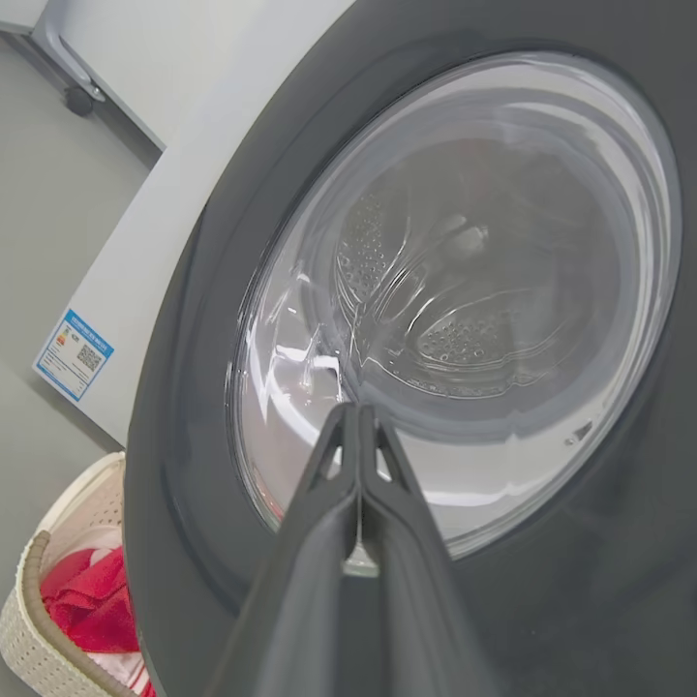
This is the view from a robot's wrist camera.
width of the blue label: 0.065 m
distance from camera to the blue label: 0.517 m
